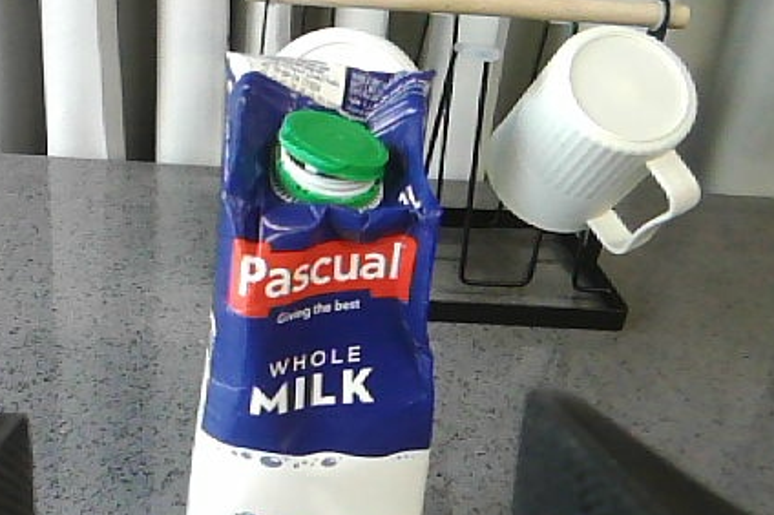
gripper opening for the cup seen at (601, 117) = 9.8 cm.
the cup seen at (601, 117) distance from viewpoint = 44.1 cm.
